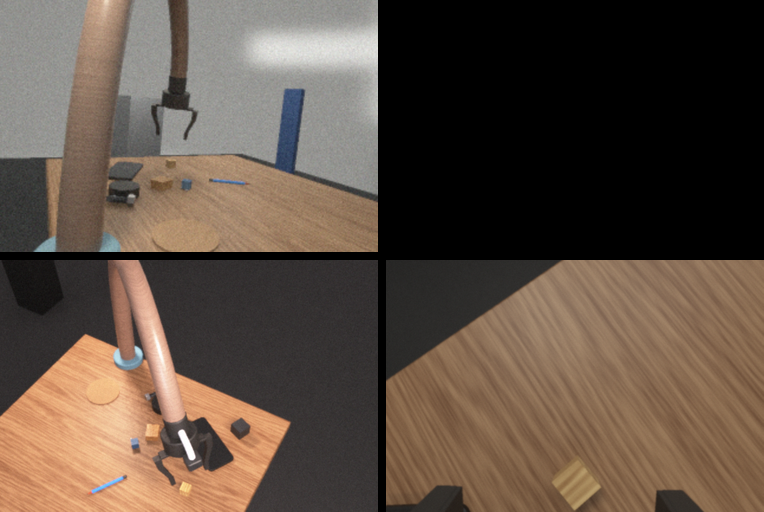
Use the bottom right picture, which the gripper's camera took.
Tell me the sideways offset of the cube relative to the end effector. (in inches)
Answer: Just about 0.4 inches right.
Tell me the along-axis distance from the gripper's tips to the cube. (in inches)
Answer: 2.5 inches in the pointing direction.
